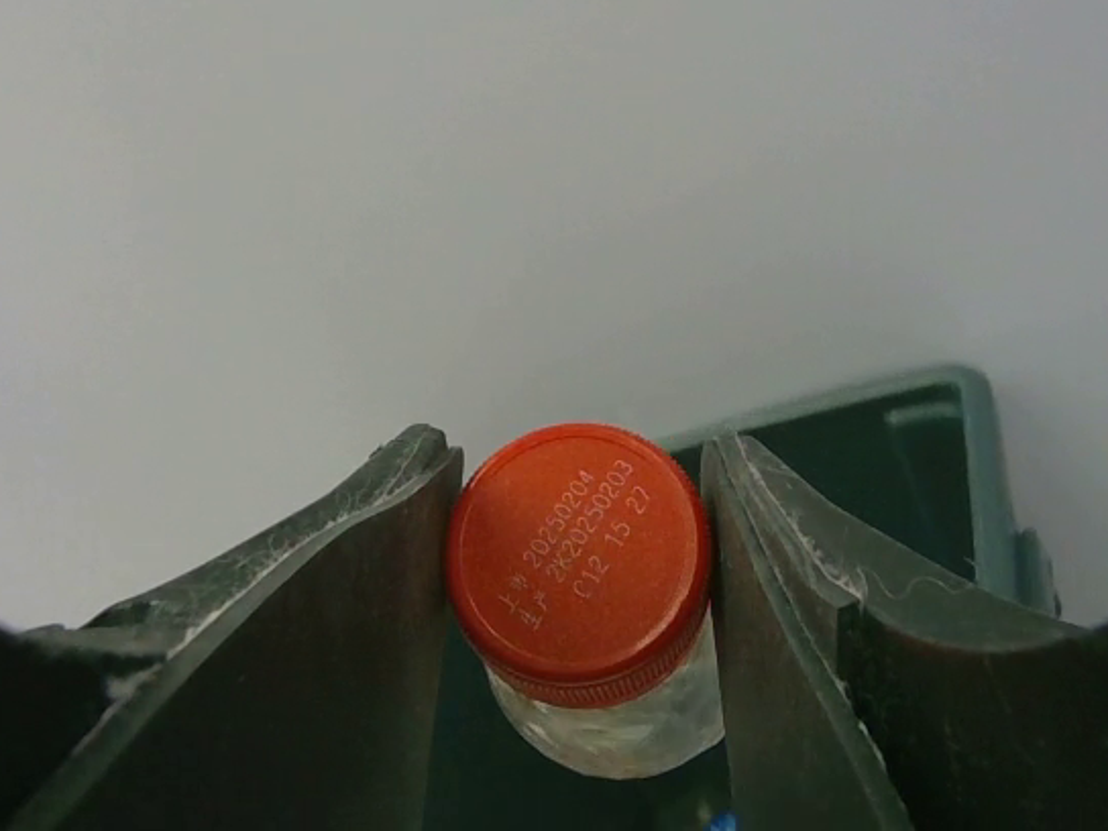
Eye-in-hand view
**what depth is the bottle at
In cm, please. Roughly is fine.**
About 12 centimetres

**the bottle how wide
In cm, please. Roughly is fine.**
About 3 centimetres

